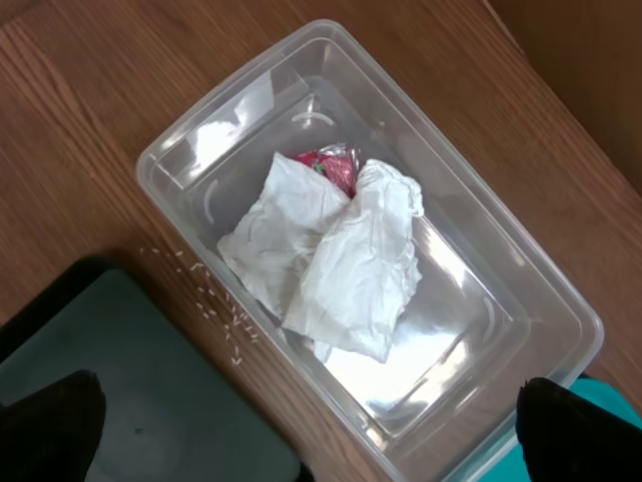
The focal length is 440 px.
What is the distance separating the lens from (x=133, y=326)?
376mm

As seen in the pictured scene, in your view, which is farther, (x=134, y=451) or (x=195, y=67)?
(x=195, y=67)

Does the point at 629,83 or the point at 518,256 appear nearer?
the point at 518,256

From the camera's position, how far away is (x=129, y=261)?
0.39 m

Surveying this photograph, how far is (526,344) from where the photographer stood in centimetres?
41.0

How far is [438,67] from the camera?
17.26 inches

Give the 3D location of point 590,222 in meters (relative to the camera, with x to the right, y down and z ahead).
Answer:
(0.270, -0.018, 0.437)

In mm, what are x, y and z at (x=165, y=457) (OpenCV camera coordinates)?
(-134, 185, 368)

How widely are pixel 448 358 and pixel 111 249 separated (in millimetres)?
322

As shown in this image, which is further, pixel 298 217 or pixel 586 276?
pixel 586 276

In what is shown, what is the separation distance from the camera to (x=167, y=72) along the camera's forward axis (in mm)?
408

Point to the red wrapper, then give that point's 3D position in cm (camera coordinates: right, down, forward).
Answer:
(328, 165), at (0.6, -6.7, 38.6)

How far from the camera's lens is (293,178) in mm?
383

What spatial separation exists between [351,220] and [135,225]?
19.5 centimetres

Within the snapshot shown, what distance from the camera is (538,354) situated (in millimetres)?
412

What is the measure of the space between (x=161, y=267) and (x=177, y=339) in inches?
2.59

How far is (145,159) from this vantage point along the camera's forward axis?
0.954ft

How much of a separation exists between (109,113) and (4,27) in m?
0.13
